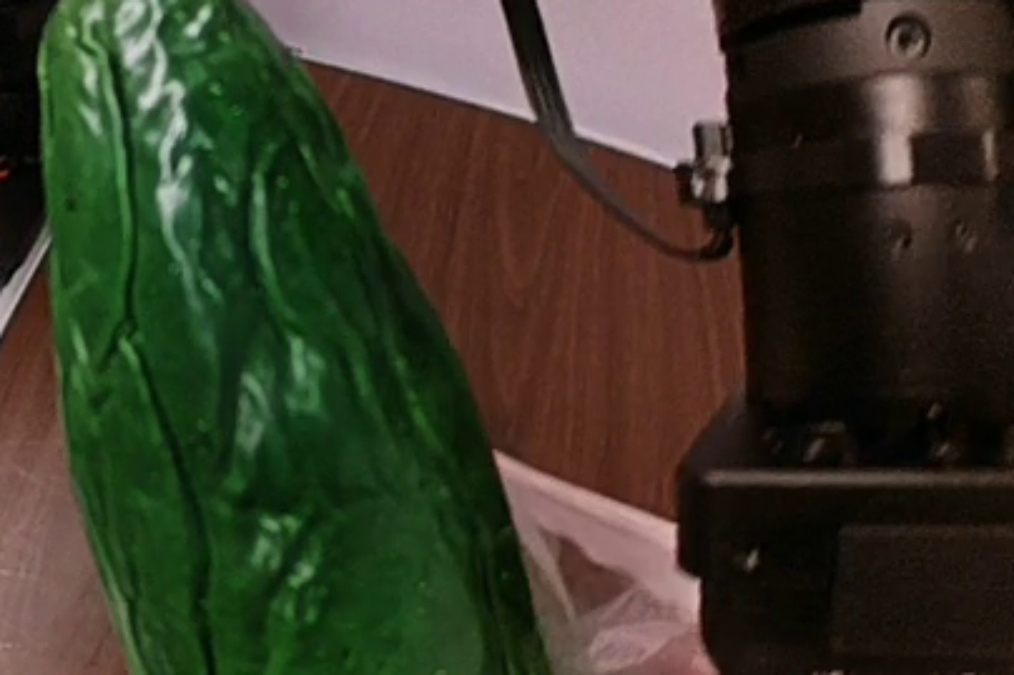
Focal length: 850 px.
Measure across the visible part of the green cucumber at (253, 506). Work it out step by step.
Physical size ~ 3.5 cm
Edge pixels: (96, 556), (486, 434)
Apparent size = sqrt((486 - 96)**2 + (556 - 434)**2) = 409 px
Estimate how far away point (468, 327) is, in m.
0.49
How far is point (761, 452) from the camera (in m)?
0.10
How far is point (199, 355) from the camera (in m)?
0.06
